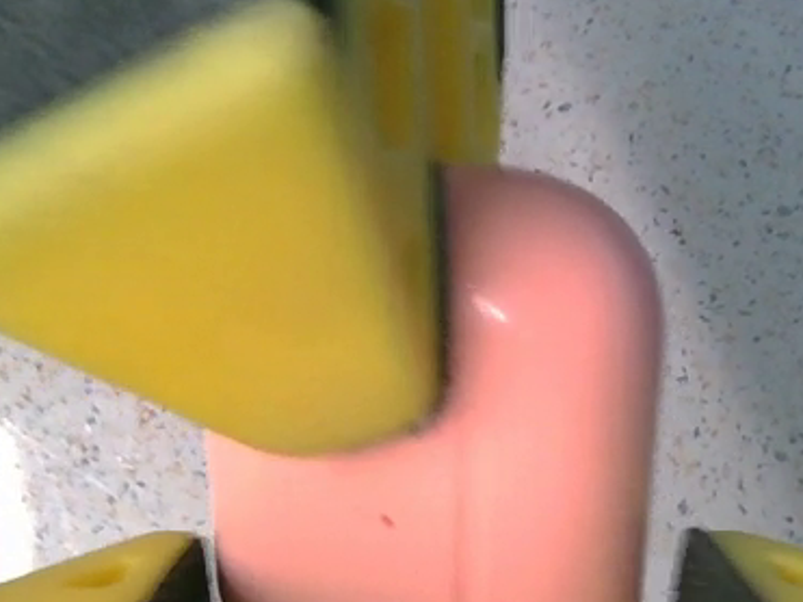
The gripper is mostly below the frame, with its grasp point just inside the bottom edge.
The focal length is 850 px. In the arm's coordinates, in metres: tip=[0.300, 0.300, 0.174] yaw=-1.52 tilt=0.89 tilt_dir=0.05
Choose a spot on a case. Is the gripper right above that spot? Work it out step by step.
Case: pixel (475, 600)
Where the gripper would land: (446, 576)
Offset right in the picture ~ 0.003 m
Offset up in the picture ~ -0.003 m
Picture right, in the arm's axes = (cos(yaw), sin(yaw)) = (cos(-1.52), sin(-1.52)) = (0.051, -0.999)
Picture up, in the arm's axes = (-sin(yaw), cos(yaw)) = (0.999, 0.051)
Move = offset right * picture right + offset up * picture up = 0.003 * (0.051, -0.999) + (-0.003) * (0.999, 0.051) = (-0.003, -0.003) m
Target = tip + move = (0.300, 0.300) + (-0.003, -0.003) = (0.297, 0.297) m
Distance to move = sqrt((-0.003)**2 + (-0.003)**2) = 0.004 m
Lined up (within 0.02 m)? 0.004 < 0.02, so yes
